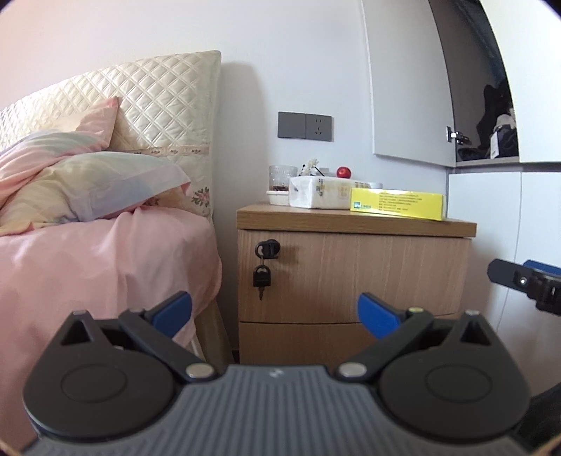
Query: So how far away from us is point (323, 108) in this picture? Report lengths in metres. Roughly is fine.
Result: I'd say 0.76 metres.
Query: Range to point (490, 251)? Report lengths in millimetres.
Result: The depth is 587 millimetres.
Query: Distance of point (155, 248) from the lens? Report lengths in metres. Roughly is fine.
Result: The depth is 0.31 metres.
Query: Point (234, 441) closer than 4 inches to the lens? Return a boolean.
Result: true
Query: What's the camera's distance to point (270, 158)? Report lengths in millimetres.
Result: It's 770 millimetres away.
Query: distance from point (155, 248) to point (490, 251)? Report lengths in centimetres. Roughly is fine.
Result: About 84 centimetres, straight-line.
